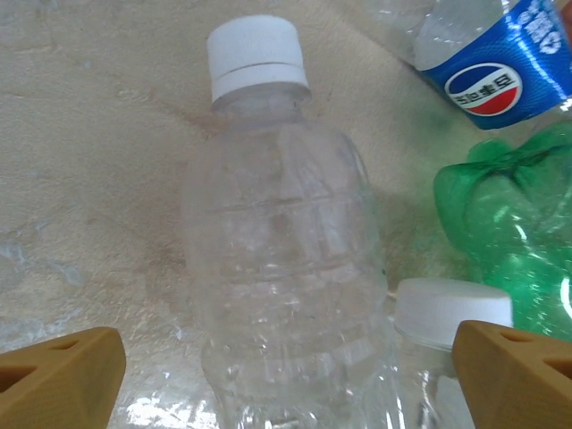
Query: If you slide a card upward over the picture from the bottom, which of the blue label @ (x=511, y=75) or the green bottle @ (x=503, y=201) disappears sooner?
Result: the green bottle
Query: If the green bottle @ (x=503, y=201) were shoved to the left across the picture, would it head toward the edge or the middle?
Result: the middle
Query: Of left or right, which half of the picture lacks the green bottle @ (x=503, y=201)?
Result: left
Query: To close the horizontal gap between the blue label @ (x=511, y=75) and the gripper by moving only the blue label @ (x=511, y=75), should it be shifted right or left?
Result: left
